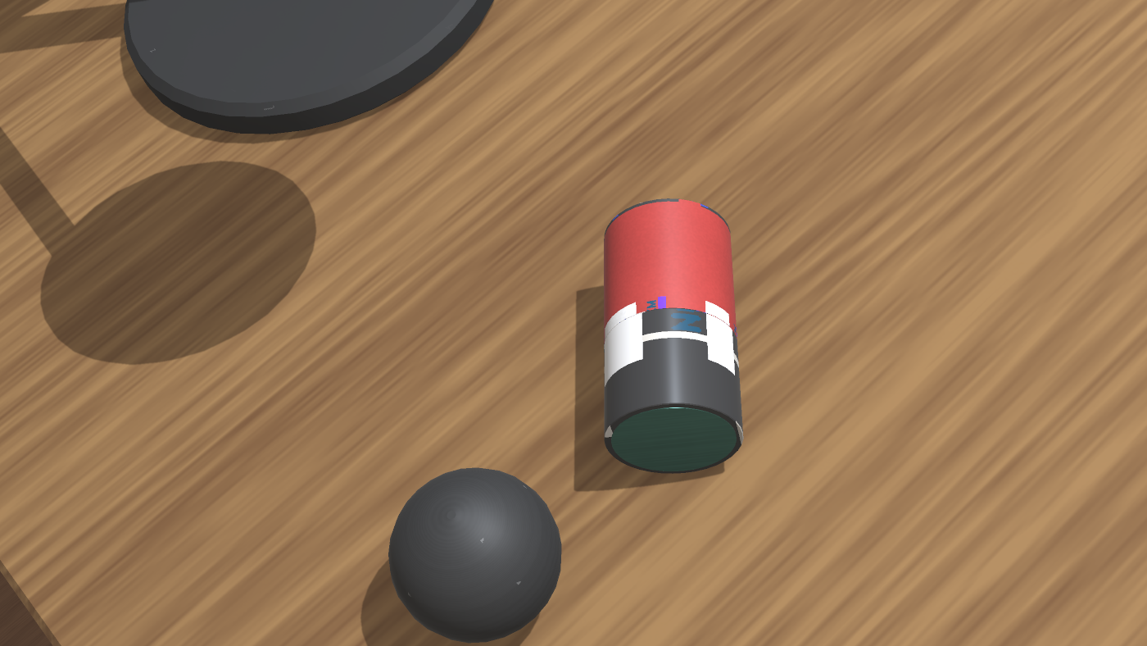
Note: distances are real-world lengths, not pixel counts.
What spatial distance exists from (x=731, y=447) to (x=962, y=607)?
6.4 cm

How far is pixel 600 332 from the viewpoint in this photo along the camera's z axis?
0.395m

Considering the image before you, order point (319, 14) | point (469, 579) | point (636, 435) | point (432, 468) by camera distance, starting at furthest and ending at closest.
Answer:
point (319, 14)
point (432, 468)
point (636, 435)
point (469, 579)

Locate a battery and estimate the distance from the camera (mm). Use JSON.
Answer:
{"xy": [670, 338], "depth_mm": 349}

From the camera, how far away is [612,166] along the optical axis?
1.399ft

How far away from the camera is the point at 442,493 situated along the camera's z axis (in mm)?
331

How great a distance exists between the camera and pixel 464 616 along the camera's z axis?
0.325 m

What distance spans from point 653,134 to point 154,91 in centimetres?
16.5

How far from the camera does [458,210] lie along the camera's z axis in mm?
430

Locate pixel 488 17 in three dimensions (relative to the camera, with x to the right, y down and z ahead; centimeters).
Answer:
(-2.7, -9.7, 47.3)

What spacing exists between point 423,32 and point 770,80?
10.7cm

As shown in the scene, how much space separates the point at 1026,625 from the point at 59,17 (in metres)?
0.383

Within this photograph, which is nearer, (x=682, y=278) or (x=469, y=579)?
(x=469, y=579)

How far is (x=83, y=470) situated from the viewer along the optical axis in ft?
1.331

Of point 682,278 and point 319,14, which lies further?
point 319,14

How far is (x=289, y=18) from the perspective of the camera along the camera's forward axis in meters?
0.472

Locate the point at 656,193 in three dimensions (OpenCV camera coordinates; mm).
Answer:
(23, -37, 417)

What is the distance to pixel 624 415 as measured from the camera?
343 mm
